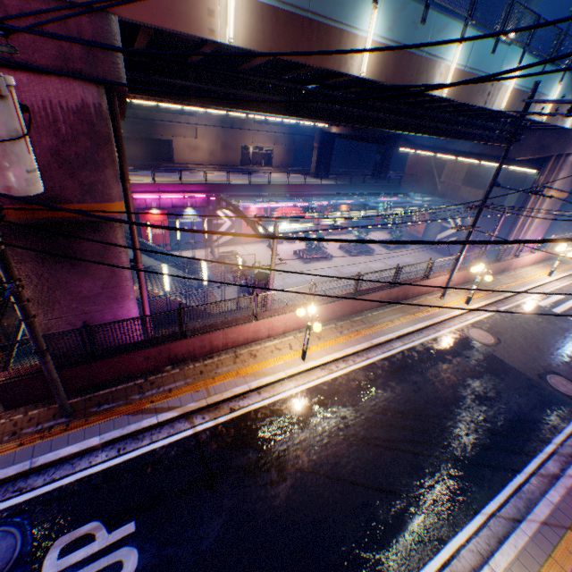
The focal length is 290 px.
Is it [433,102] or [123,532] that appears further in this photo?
[433,102]

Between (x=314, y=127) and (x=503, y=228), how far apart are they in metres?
36.5

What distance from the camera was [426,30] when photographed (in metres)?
11.0

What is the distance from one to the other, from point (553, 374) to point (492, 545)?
866 centimetres

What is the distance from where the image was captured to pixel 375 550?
6199 mm

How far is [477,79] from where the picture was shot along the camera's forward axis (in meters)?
2.84

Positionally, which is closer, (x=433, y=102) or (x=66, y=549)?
(x=66, y=549)

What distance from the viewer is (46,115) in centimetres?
654

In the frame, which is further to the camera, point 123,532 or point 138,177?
point 138,177

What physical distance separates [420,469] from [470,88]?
16.3 m

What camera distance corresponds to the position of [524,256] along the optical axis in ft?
68.4

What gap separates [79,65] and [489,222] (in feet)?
150

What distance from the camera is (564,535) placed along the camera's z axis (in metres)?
6.62

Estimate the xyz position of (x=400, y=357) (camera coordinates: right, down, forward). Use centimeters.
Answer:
(469, 294, 1168)

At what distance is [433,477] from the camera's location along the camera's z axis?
25.2ft

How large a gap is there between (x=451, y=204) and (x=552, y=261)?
1511 cm

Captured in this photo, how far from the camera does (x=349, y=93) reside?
1435 cm

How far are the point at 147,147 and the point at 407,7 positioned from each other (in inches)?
1763

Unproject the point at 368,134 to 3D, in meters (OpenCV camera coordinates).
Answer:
(10.14, -18.57, 35.06)

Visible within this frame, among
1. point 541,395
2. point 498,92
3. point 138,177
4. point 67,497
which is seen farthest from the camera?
point 138,177

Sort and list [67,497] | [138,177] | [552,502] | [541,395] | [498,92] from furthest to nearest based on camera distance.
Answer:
[138,177], [498,92], [541,395], [552,502], [67,497]

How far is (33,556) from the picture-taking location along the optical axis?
18.2ft

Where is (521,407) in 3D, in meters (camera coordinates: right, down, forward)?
(8.31, 4.30, 10.09)
